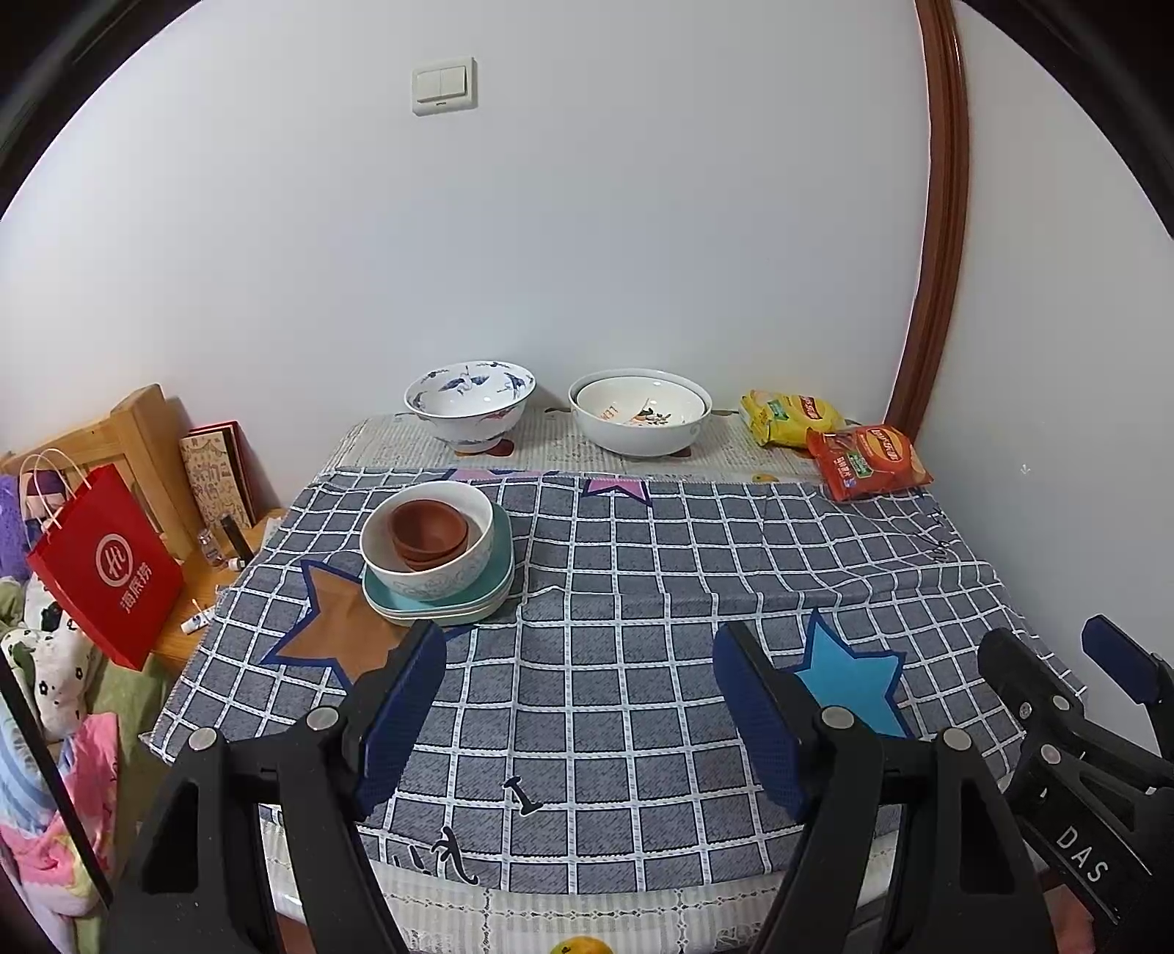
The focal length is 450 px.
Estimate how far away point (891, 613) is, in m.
0.38
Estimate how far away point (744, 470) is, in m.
0.58
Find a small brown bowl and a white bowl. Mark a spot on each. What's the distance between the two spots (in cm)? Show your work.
Small brown bowl: pixel (430, 531), depth ≈ 40.9 cm
White bowl: pixel (470, 402), depth ≈ 65.6 cm
Difference in the image plane ≈ 18.5 cm
Depth difference = 65.6 − 40.9 = 24.7 cm
Distance = √(difference in the image plane² + depth difference²) = √(18.5² + 24.7²) = 30.9 cm
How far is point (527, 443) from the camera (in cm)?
62.4
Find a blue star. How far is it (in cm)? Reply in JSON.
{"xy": [841, 677], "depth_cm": 32.8}
